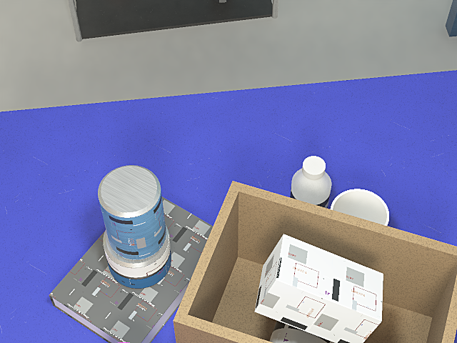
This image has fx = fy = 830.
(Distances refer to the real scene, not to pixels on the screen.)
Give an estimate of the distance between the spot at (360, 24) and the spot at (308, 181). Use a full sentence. The real-world distance between the spot at (360, 24) and the spot at (308, 181) is approximately 1.536 metres.
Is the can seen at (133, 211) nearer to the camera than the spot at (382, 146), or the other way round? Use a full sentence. Looking at the spot at (382, 146) and the can seen at (133, 211), the camera sits closer to the can seen at (133, 211).
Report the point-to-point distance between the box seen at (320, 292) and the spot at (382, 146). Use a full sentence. As the crow flies, the box seen at (320, 292) to the spot at (382, 146) is 0.431 metres.
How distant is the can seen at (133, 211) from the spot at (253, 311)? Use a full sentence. The segment joining the spot at (253, 311) and the can seen at (133, 211) has a length of 0.256 metres.
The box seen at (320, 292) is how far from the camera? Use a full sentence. Judging by eye, the box seen at (320, 292) is 0.900 metres from the camera.
